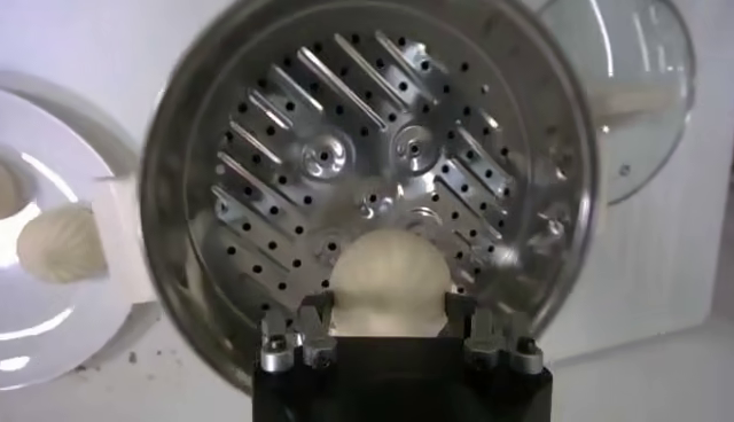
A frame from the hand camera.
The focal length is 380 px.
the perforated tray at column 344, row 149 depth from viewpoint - 28.3 centimetres.
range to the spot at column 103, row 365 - 43.8 centimetres.
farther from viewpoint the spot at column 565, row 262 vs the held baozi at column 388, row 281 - The spot at column 565, row 262.
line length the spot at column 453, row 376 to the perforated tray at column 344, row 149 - 18.7 centimetres.
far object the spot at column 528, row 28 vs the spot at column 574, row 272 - The spot at column 574, row 272.
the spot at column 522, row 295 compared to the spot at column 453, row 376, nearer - The spot at column 453, row 376.
